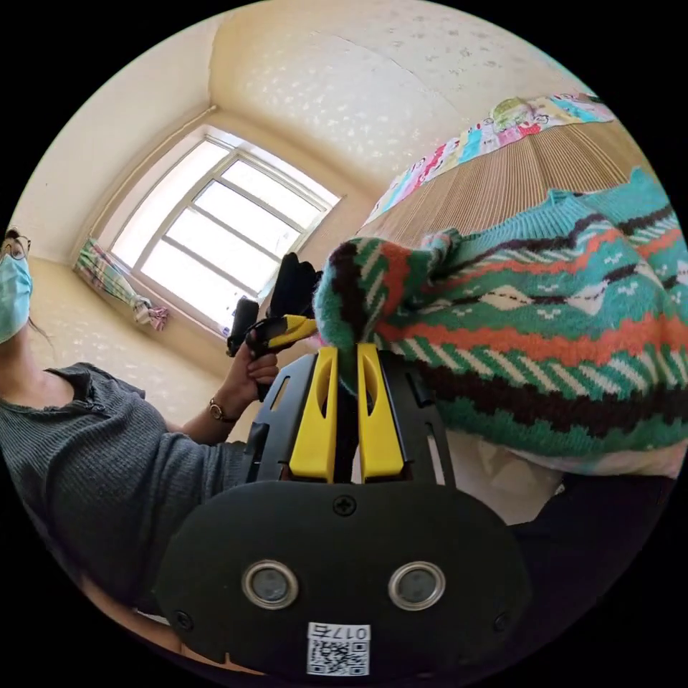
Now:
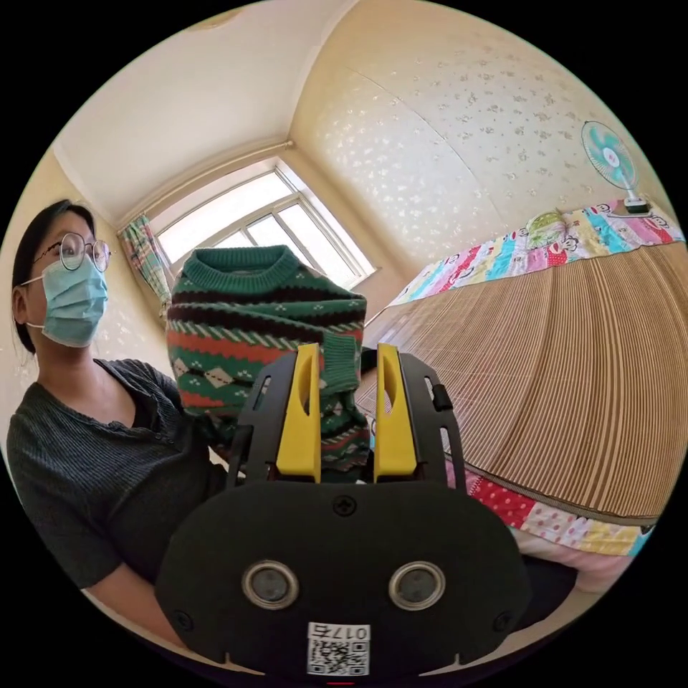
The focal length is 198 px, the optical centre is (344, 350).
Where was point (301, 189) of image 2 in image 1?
[238, 145]
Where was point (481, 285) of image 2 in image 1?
[454, 170]
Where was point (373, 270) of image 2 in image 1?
[338, 199]
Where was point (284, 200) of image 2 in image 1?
[223, 161]
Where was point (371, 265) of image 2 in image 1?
[334, 195]
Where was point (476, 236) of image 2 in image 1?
[439, 136]
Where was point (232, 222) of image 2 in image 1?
[177, 203]
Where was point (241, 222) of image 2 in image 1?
[185, 199]
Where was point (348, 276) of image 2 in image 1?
[313, 213]
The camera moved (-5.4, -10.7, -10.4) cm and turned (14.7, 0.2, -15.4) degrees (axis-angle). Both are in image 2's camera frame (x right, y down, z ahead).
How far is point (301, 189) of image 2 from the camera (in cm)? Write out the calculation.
In image 1: (238, 145)
Lens distortion: too large to triangulate
Depth: about 185.6 cm
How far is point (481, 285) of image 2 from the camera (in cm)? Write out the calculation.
In image 1: (454, 170)
Lens distortion: too large to triangulate
Depth: about 73.4 cm
